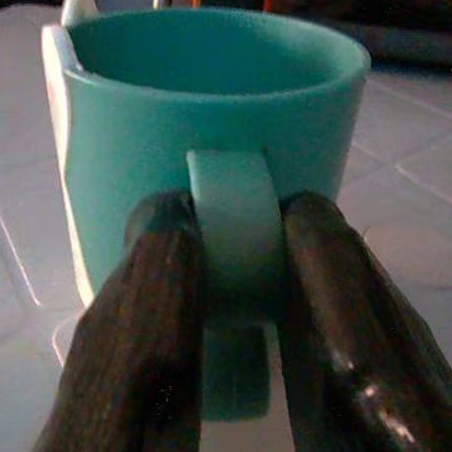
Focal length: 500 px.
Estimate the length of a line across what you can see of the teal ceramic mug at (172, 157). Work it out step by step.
Real span ~ 6.9 cm
Edges: (56, 141), (339, 180)
Span in pixels = sqrt((339 - 56)**2 + (180 - 141)**2) = 286 px
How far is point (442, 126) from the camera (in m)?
0.35
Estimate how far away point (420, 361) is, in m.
0.06
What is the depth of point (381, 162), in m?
0.29
